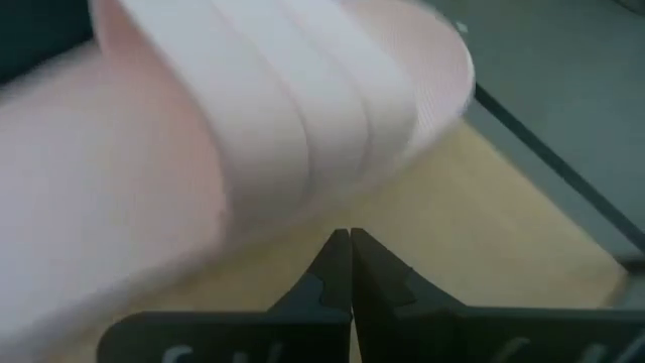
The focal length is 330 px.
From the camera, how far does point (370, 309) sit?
0.251 ft

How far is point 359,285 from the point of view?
0.279 feet

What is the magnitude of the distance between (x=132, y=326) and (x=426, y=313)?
4.4 centimetres

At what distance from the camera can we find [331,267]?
2.97 inches

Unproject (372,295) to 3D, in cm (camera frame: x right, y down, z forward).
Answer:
(1.2, 2.6, 7.5)

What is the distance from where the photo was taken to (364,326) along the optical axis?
3.26 inches

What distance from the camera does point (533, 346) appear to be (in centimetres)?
3.6

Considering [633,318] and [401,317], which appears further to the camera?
[401,317]

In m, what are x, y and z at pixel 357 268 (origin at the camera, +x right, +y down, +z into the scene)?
(0.010, 0.022, 0.085)

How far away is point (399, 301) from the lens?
0.06 m

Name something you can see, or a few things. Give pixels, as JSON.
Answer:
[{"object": "pink slide", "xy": [378, 111]}]

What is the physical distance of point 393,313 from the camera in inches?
2.39

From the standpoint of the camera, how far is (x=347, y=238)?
0.10 meters

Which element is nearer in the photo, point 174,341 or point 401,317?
point 174,341
